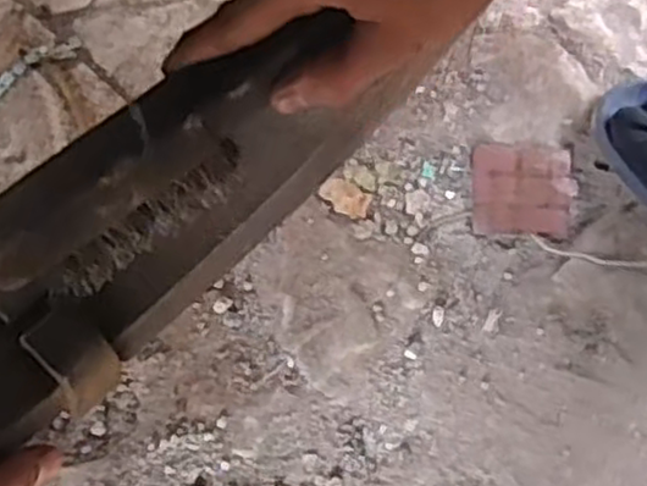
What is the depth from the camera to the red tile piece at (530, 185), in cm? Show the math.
Edge pixels: (470, 190), (577, 190)
True size parallel to the image plane ≈ 8.5 cm
Size in the image = 577 - 470 = 107 px
Focal length ≈ 880 px
Distance from the camera = focal length × true size / size in the image = 880 × 8.5 / 107 = 69.9 cm
